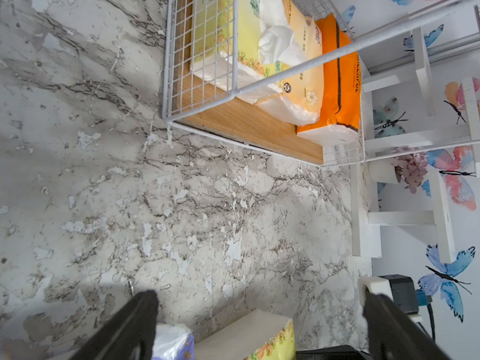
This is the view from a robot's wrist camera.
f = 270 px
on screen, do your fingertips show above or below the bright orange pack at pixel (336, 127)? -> The fingertips appear below the bright orange pack at pixel (336, 127) in the image.
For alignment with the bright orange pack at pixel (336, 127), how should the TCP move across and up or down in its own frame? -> To line the gripper up with the bright orange pack at pixel (336, 127) in its own frame, it should move 0.102 metres right and 0.049 metres down.
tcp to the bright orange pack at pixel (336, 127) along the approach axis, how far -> The bright orange pack at pixel (336, 127) is 0.275 metres ahead.
